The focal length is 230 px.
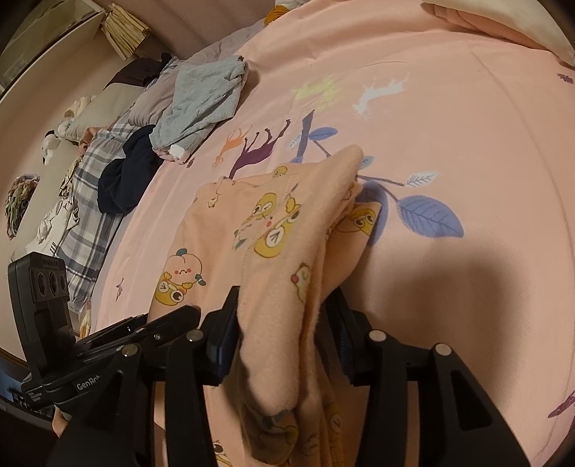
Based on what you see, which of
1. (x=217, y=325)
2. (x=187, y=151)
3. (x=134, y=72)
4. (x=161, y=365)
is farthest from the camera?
(x=134, y=72)

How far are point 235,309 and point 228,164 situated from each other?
0.233 meters

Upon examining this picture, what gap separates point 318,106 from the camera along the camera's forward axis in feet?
0.745

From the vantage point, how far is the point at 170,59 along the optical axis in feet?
2.917

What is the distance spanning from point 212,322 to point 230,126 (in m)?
0.364

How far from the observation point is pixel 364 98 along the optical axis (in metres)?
0.188

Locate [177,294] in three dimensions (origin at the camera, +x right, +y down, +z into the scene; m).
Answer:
(-0.089, 0.049, 0.165)

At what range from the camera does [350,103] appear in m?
0.197

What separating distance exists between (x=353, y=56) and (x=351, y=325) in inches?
13.80

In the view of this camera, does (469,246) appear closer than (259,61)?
Yes

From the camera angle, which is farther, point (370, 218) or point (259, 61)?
point (259, 61)

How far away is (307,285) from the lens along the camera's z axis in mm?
85

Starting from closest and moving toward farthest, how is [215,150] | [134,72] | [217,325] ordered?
[217,325], [215,150], [134,72]

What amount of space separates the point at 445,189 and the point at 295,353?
0.118 m

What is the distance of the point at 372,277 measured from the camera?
11.5 cm

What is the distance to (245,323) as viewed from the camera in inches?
3.46

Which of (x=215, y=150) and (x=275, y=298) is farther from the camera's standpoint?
(x=215, y=150)

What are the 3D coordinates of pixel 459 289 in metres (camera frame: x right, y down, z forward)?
(0.083, 0.027, 0.084)

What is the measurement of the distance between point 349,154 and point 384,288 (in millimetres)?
72

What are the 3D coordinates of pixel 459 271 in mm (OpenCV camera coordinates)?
(85, 19, 87)

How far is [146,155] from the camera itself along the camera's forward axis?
47.2cm

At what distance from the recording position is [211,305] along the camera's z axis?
0.150 m

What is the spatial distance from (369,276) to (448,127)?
4.83 inches
